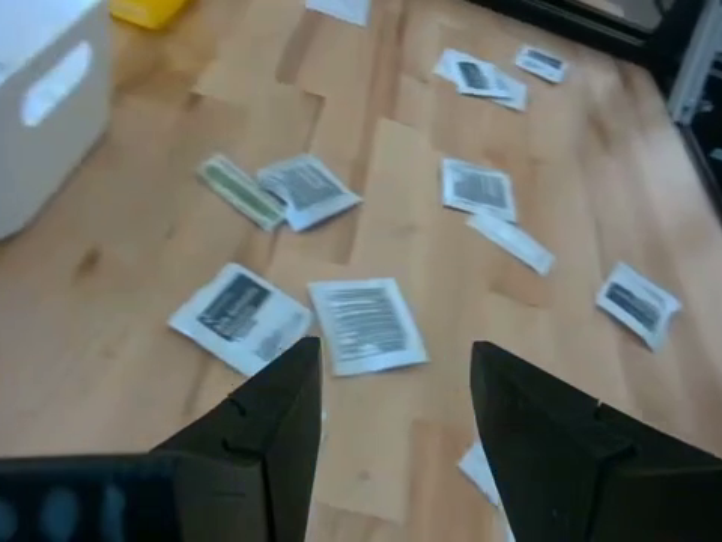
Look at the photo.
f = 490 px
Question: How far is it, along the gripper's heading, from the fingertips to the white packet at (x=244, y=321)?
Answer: roughly 4.8 inches

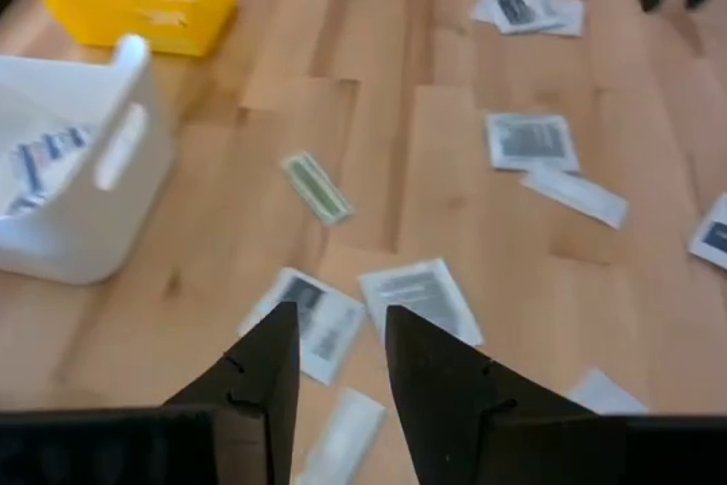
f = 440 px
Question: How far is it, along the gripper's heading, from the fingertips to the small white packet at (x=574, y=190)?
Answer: roughly 7.0 inches

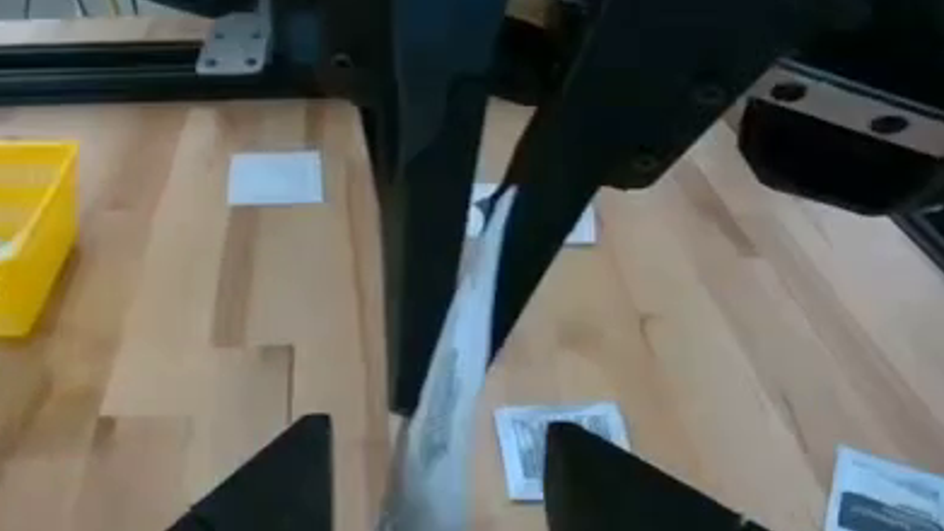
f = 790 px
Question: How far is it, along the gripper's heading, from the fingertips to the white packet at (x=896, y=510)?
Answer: roughly 6.7 inches

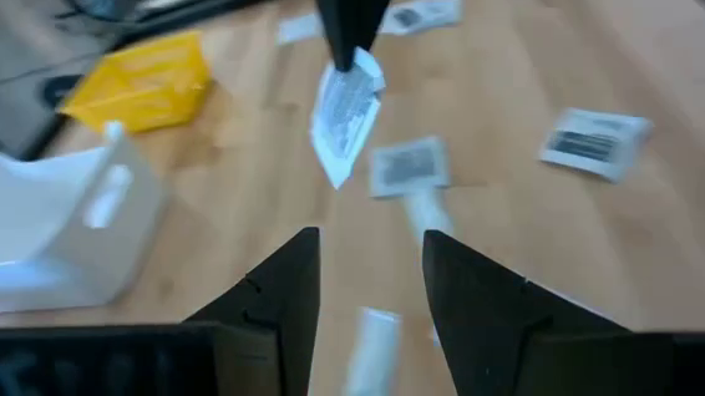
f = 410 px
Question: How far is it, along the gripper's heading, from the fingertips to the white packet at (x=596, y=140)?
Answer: roughly 6.5 inches

